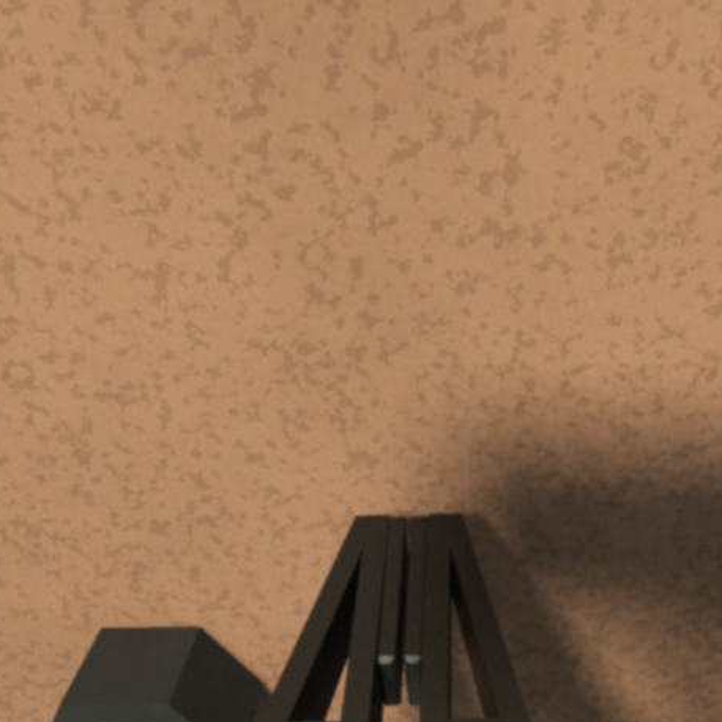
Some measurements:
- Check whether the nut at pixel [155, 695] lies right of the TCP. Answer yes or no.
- no
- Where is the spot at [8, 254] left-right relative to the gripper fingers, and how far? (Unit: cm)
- left 4.3 cm
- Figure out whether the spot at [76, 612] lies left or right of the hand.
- left
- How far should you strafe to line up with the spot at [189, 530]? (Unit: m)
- left 0.031 m
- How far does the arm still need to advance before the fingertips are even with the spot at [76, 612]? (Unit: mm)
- about 6 mm
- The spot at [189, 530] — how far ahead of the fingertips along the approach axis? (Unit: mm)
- about 7 mm
